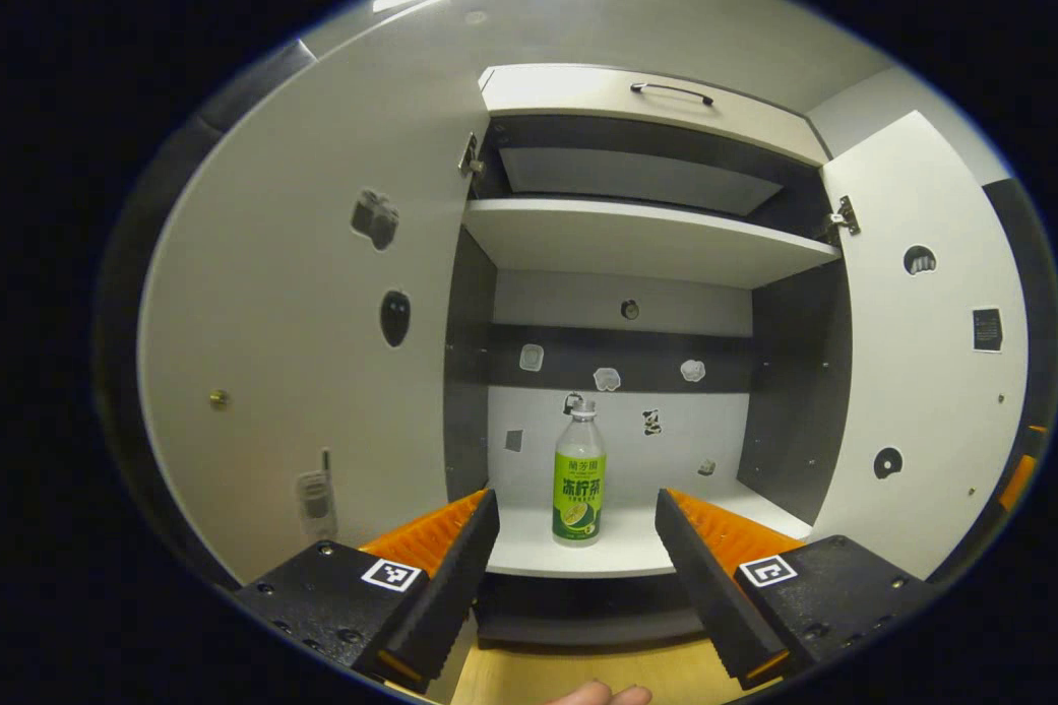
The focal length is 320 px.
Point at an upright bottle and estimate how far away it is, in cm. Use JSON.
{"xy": [577, 486], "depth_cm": 33.6}
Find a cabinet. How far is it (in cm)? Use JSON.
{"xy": [637, 240], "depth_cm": 37.5}
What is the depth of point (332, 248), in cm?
12.1
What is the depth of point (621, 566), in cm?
29.9
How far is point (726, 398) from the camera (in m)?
0.535
